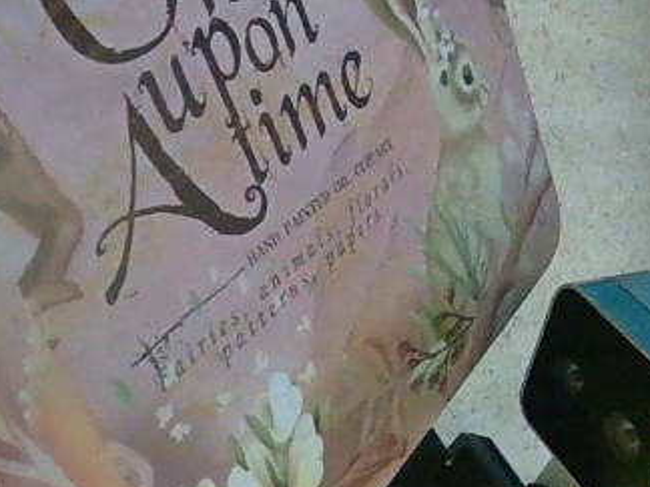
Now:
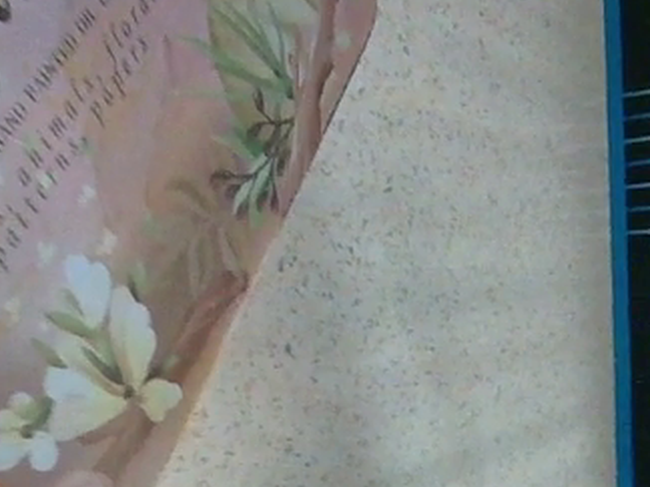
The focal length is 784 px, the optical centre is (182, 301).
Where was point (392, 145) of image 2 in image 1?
hidden
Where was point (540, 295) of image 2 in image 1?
hidden
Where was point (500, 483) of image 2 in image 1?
out of view
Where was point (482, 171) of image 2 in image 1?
hidden
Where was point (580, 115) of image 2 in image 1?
out of view
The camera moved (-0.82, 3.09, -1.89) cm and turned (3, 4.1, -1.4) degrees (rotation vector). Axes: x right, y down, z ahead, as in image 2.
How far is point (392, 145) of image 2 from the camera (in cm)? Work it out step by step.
In image 1: hidden, so can't triangulate
Depth by eye ~ 35.6 cm
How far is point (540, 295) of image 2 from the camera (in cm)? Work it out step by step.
In image 1: hidden, so can't triangulate
Depth by eye ~ 47.8 cm
